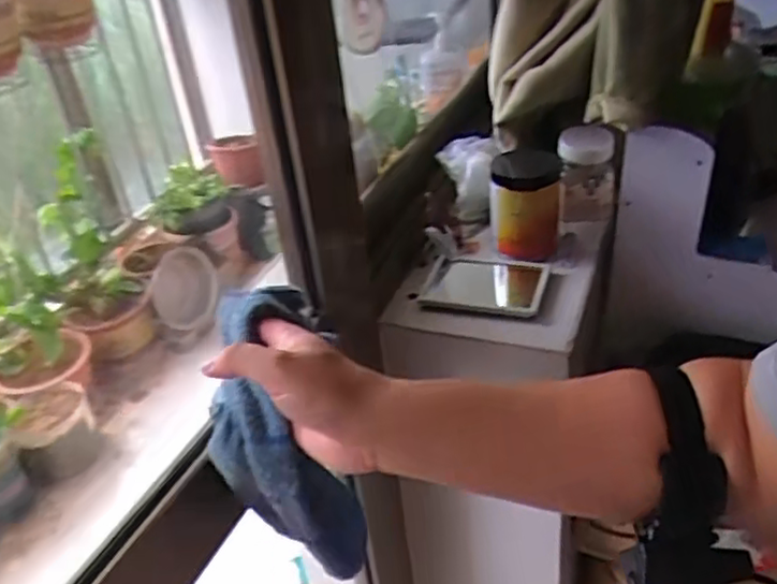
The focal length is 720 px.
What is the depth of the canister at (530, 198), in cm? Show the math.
Opposite edges: (527, 148), (522, 260)
Actual span ≈ 14.2 cm
Span in the image = sqrt((527 - 522)^2 + (260 - 148)^2) = 112 px
Depth = focal length * actual span / span in the image = 720 * 14.2 / 112 = 91.3 cm
